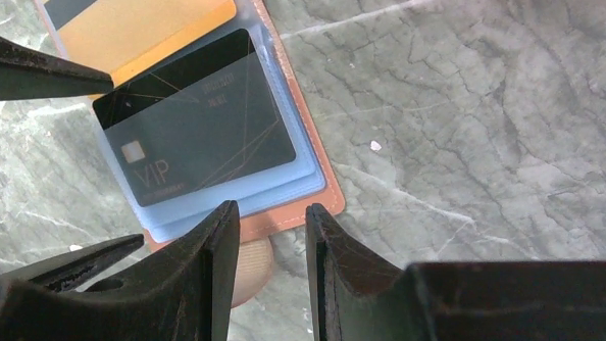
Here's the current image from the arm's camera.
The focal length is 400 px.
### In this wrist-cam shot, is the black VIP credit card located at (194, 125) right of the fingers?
No.

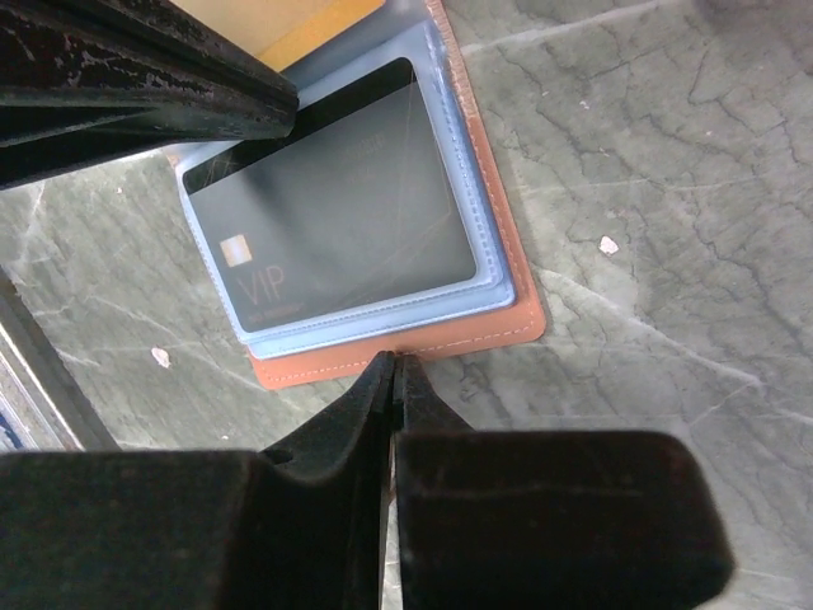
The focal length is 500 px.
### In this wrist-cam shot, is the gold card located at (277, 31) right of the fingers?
No.

